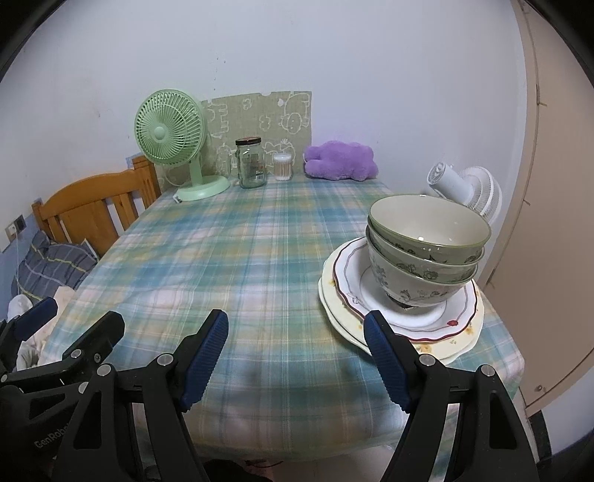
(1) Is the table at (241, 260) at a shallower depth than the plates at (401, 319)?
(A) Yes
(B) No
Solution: B
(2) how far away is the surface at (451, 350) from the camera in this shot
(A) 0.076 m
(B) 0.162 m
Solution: B
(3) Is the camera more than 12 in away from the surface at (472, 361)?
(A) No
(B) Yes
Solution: A
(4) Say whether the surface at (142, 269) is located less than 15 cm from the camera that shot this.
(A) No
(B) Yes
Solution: A
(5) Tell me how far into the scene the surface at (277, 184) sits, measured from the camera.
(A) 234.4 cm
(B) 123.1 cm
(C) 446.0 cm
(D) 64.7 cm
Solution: D
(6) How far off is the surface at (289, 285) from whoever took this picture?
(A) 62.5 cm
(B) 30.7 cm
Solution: B
